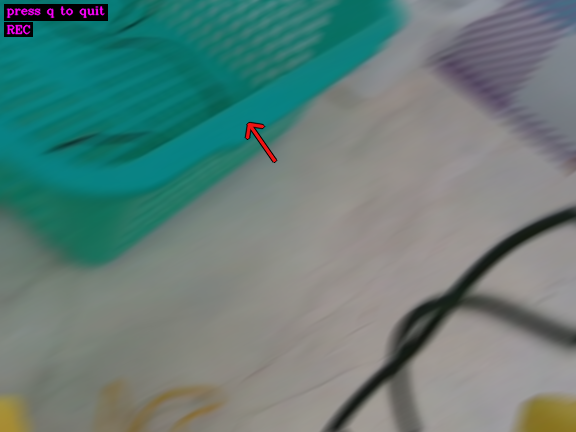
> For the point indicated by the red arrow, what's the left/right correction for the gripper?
Looks like 0.7cm to the left.
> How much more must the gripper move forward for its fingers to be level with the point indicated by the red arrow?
12.1cm from the fingertips.
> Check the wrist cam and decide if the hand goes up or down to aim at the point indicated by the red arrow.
Shift up.
